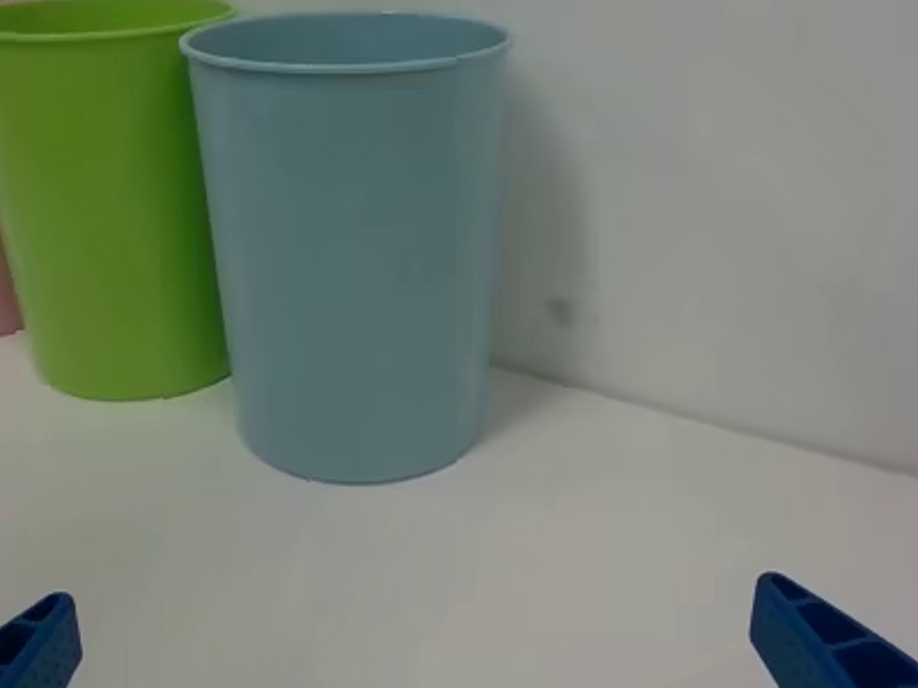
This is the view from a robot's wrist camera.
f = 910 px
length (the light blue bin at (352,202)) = 10.4 inches
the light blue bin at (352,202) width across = 5.6 inches
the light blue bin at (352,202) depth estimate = 16.2 inches
